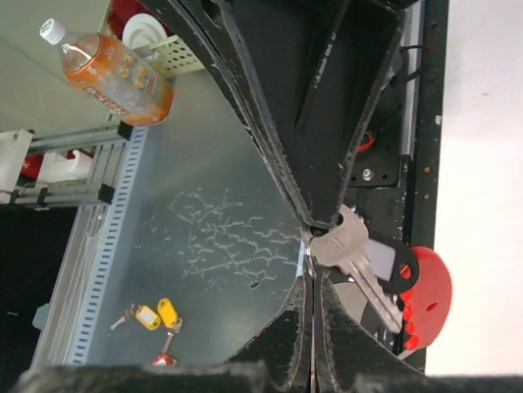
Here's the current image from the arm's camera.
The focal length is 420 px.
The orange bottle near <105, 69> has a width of 89 mm.
